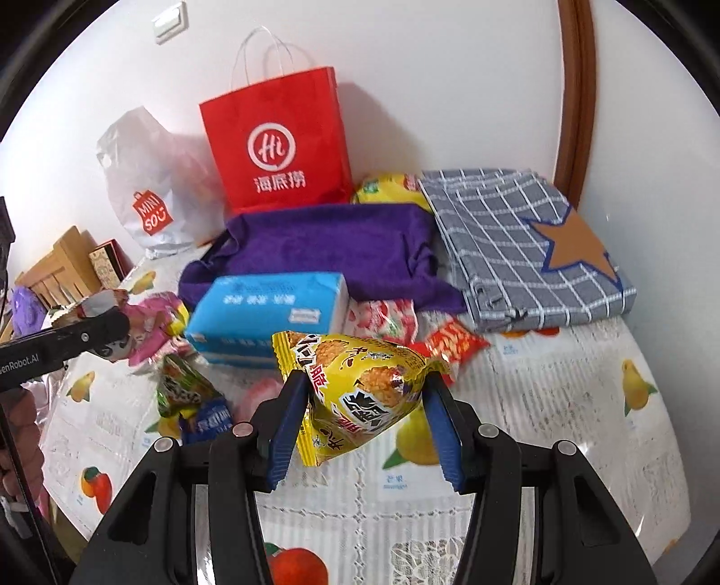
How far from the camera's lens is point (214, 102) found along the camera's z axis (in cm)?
30.7

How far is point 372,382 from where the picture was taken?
0.089 m

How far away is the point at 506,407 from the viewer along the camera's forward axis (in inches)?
8.21

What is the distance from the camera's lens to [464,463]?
0.207ft

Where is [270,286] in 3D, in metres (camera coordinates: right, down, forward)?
(-0.093, -0.020, 0.260)

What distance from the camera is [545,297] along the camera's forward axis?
0.261 m

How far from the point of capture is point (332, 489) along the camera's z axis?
0.571ft

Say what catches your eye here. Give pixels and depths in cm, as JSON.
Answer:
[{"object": "small red packet", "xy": [451, 344], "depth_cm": 23.8}, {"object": "blue packet", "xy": [209, 420], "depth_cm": 20.1}, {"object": "grey checked cloth", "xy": [522, 242], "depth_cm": 34.3}, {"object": "strawberry-print packet", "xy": [383, 317], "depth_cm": 26.4}, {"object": "green packet", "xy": [179, 392], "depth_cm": 21.0}, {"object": "yellow bag", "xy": [386, 190], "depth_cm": 45.1}]

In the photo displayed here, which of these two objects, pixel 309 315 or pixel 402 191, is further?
pixel 402 191

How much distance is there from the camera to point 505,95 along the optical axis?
1.208 feet

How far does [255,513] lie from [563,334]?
321 mm

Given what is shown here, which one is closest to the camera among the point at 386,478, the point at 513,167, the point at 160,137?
the point at 386,478

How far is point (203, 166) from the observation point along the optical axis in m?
0.438

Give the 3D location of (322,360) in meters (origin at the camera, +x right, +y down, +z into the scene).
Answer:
(-0.017, 0.021, 0.106)

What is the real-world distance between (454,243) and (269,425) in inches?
11.36

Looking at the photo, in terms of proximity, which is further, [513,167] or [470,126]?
[513,167]

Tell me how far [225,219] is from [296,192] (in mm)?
172

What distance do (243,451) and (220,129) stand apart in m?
0.484
